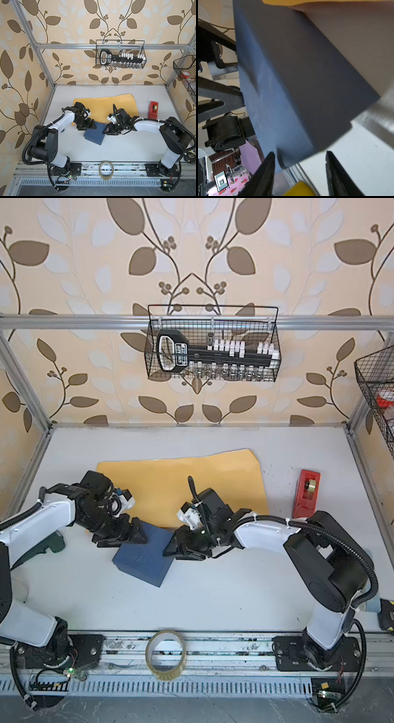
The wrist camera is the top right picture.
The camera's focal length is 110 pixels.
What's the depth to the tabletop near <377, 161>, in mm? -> about 100 millimeters
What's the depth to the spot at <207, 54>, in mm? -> about 162 millimeters
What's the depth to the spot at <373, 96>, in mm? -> about 84 millimeters
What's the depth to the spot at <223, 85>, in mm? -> about 108 millimeters
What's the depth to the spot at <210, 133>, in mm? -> about 309 millimeters
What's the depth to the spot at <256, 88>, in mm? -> about 100 millimeters
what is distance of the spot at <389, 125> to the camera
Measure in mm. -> about 85 millimeters
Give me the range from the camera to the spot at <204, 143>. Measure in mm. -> about 294 millimeters
